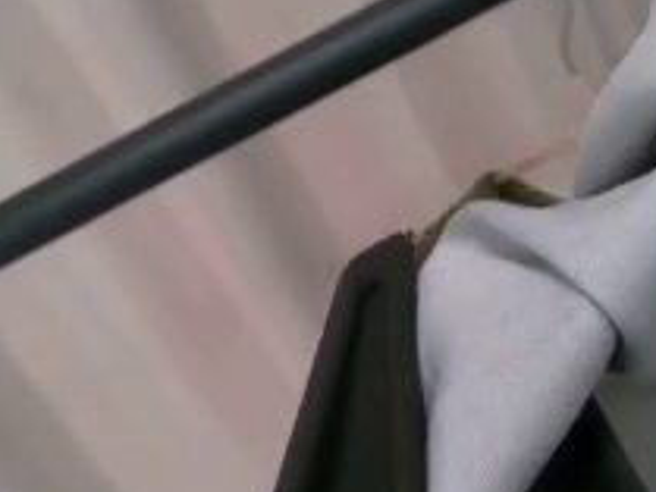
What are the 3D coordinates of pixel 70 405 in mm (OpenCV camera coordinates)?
(-314, 198, 1236)

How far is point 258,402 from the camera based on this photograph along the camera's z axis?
1.260 meters

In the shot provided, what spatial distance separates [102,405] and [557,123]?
2.098 ft

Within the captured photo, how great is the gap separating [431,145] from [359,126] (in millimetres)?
86

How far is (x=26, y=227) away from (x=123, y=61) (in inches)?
25.63

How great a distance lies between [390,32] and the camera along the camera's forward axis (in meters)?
0.406

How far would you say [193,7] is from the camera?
103.5cm

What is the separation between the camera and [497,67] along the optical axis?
1.123 metres

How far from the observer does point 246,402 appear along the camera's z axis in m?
1.259

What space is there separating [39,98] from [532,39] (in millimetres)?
525

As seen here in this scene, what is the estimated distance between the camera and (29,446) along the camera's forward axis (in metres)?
1.220

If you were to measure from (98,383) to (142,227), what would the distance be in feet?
0.723

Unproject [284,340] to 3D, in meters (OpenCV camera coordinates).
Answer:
(-0.052, 0.116, 1.228)

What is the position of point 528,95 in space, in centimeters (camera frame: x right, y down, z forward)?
(22.7, -16.7, 114.8)

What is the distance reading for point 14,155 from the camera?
3.503ft

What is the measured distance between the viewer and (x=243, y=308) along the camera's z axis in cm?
120.9

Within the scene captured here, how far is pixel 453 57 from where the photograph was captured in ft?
3.601
